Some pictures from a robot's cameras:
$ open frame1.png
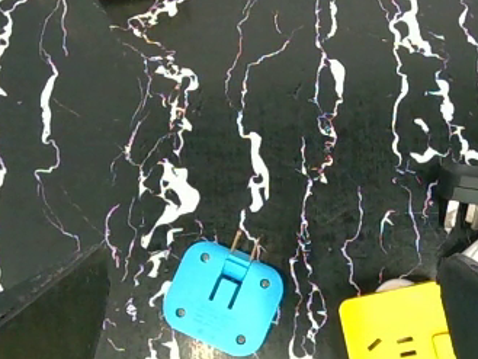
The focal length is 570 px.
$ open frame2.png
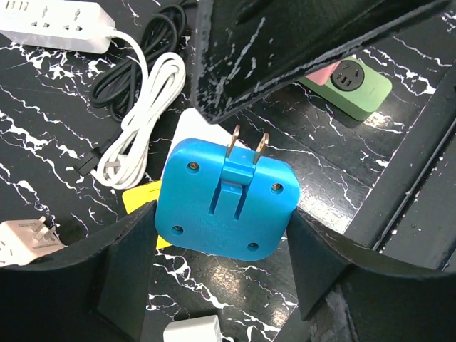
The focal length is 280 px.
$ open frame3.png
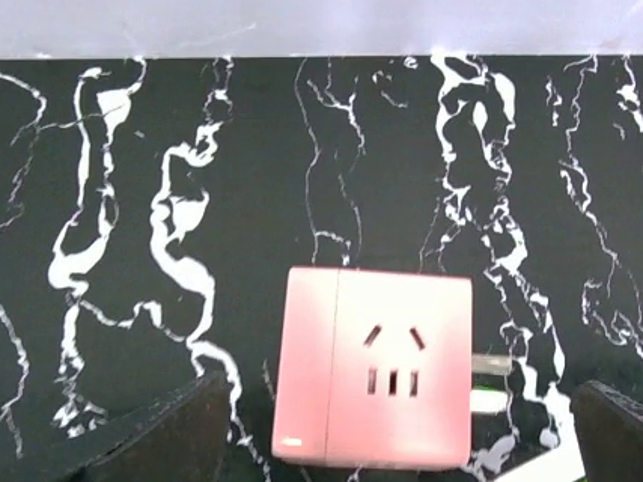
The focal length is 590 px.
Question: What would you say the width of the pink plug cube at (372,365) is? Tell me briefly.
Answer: Close to 5.8 centimetres.

